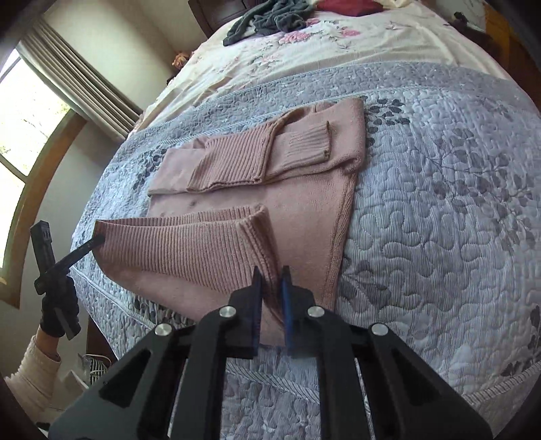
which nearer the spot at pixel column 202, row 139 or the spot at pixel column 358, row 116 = the spot at pixel column 358, row 116
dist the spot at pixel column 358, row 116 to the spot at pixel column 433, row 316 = 294 mm
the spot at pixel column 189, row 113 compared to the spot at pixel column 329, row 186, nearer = the spot at pixel column 329, row 186
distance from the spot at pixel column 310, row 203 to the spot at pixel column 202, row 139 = 374 mm
